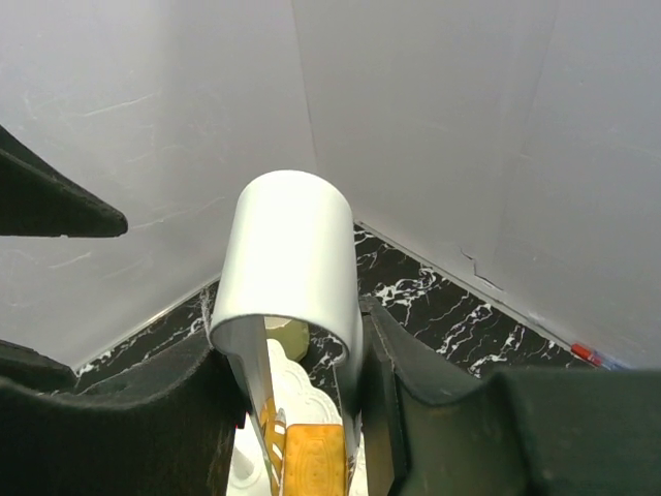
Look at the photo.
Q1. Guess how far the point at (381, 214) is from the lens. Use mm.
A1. 849 mm

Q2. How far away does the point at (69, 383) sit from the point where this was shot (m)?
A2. 0.178 m

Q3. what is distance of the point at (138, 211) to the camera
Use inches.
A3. 27.6 in

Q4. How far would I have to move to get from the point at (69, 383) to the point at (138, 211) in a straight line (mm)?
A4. 569 mm

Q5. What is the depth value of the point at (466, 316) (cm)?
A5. 68.6 cm

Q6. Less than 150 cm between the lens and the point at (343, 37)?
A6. yes

